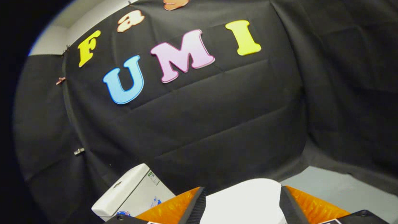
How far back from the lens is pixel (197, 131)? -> 39.6 in.
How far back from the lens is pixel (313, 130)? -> 34.8 in.
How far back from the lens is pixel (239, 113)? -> 38.3 in.
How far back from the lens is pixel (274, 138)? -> 38.4 in.
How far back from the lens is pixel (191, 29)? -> 38.6 in.
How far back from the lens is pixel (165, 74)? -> 39.0 in.
